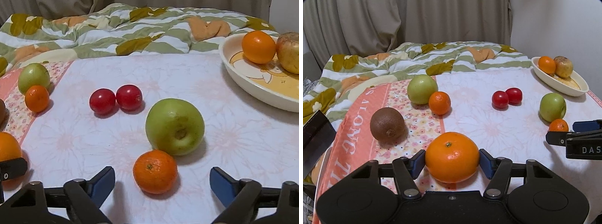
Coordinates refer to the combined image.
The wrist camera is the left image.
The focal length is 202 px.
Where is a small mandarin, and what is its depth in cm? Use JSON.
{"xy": [155, 171], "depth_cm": 14.5}
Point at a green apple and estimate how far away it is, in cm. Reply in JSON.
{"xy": [175, 126], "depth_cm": 16.0}
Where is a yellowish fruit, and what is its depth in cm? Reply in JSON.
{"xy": [296, 52], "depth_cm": 23.2}
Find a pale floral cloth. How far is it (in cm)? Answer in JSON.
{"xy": [239, 140], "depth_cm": 19.6}
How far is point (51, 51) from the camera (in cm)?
70.2
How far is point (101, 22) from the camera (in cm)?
95.6
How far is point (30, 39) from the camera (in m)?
0.823
